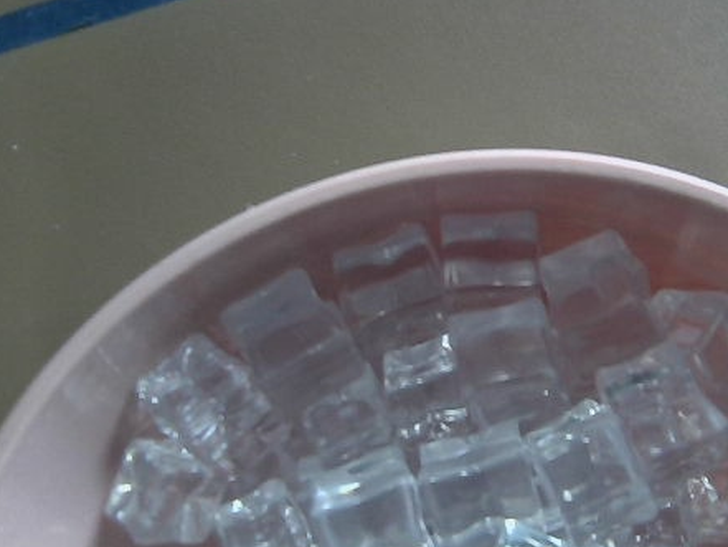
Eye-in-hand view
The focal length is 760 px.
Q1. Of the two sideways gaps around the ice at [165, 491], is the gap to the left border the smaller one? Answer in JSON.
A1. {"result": "yes"}

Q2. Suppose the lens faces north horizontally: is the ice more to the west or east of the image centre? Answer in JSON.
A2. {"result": "west"}

